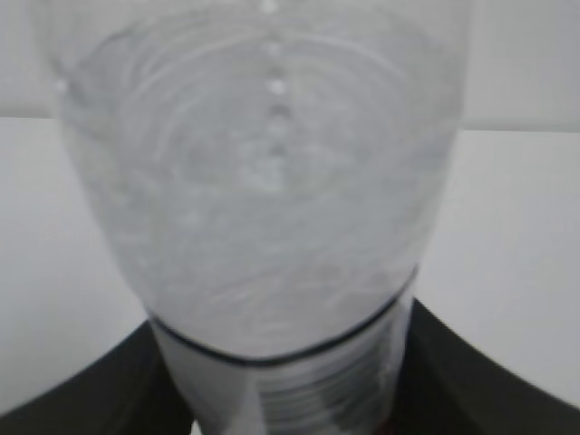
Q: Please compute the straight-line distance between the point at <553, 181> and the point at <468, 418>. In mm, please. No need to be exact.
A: 435
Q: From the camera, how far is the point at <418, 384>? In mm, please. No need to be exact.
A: 83
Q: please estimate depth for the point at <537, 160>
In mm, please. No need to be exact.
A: 456
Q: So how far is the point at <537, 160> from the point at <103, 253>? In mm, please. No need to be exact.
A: 422
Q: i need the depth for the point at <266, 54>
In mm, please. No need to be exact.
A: 342
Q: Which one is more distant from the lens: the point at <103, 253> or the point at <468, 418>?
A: point at <103, 253>
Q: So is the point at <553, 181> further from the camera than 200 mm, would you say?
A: Yes.
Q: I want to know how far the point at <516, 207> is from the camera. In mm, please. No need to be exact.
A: 402
